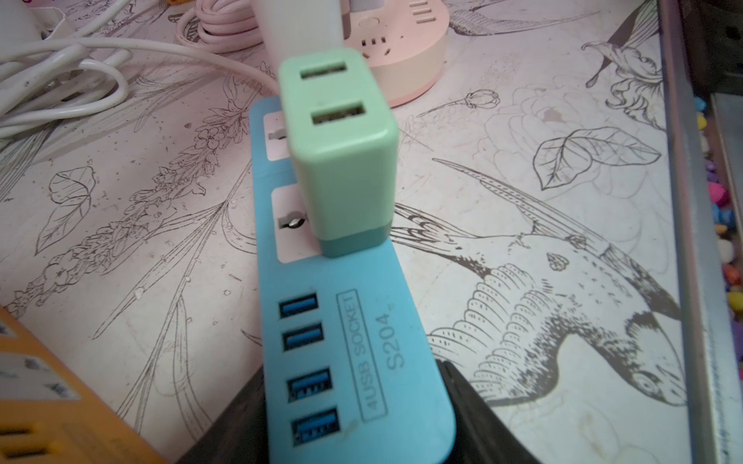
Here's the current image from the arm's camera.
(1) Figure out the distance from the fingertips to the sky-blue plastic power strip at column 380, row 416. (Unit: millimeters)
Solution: 34mm
